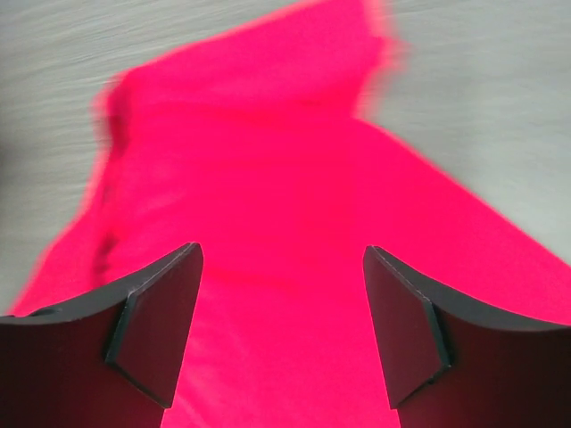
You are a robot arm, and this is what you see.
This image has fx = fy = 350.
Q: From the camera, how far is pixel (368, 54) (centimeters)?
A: 29.2 cm
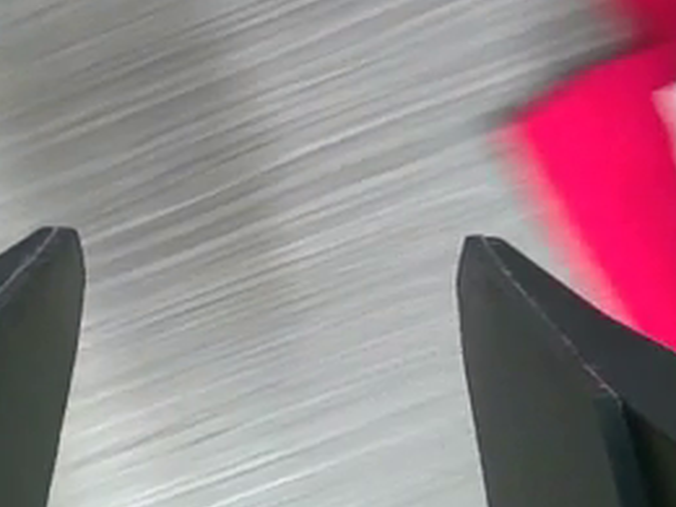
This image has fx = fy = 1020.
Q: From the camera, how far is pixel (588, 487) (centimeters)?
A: 9.5 cm
